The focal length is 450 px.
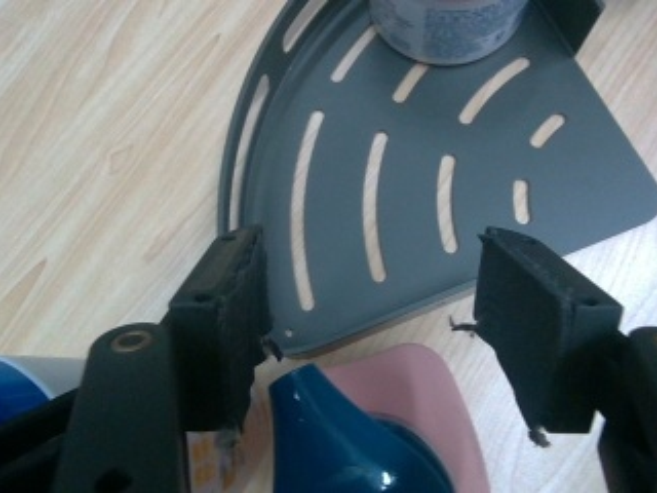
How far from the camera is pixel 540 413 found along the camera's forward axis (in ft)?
0.254

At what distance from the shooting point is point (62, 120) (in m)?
0.284

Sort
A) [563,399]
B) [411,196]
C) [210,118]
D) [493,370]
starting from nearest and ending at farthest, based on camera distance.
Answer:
1. [563,399]
2. [493,370]
3. [411,196]
4. [210,118]

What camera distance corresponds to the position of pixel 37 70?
0.975 ft

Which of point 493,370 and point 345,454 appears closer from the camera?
point 345,454

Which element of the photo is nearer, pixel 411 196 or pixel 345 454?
pixel 345 454

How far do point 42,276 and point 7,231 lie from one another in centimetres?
4.0

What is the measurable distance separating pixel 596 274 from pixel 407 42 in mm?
160

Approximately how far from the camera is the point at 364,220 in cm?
24.1

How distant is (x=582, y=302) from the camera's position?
2.80 inches

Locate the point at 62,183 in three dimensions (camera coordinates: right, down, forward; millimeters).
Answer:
(-163, -39, 272)

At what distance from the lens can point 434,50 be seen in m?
0.246

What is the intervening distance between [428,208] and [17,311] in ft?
0.785

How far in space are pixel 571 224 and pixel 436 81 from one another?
11.0cm

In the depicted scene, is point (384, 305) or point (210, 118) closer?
point (384, 305)

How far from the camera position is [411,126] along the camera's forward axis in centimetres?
25.2

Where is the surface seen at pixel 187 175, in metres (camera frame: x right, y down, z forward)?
(-0.083, -0.042, 0.264)

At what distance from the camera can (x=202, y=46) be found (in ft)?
0.939

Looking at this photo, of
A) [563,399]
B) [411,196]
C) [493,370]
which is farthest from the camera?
[411,196]

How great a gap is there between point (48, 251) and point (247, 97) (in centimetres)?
15.0

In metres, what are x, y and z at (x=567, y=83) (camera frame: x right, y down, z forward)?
(0.135, -0.092, 0.247)

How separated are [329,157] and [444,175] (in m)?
0.065

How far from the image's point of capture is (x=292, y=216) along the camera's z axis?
247 millimetres
